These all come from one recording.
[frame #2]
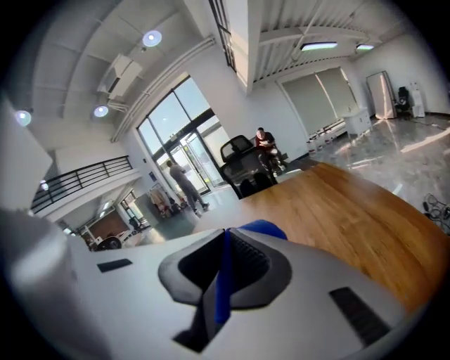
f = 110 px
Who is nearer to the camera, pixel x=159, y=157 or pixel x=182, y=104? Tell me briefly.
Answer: Pixel x=182, y=104, I think.
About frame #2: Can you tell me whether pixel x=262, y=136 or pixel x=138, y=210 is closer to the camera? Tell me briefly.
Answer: pixel x=262, y=136
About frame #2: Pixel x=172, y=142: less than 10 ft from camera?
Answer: No.
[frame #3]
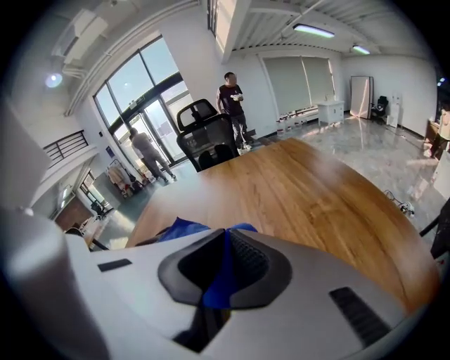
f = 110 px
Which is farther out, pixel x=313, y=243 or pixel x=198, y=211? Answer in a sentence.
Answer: It would be pixel x=198, y=211.
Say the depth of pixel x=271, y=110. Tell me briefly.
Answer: 10 ft from the camera.
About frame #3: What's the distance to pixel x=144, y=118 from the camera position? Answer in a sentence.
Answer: It's about 10 ft away.
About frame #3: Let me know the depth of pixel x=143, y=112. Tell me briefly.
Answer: Looks like 9 ft.
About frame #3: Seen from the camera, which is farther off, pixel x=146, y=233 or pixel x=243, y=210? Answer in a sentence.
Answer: Pixel x=146, y=233, it's more distant.
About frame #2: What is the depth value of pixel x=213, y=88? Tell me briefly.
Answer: 10 ft, roughly.
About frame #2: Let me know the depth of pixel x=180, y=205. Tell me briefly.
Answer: 15 ft from the camera.
